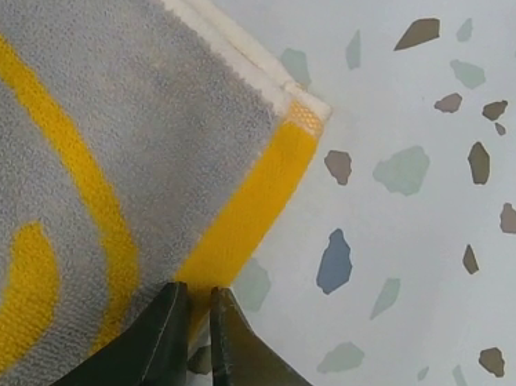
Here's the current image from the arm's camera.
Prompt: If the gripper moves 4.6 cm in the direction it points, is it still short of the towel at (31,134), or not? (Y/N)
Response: N

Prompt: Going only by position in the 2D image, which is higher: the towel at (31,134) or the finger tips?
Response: the towel at (31,134)

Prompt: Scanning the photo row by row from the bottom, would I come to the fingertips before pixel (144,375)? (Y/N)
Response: N

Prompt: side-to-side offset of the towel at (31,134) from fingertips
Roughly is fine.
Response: left: 0.04 m

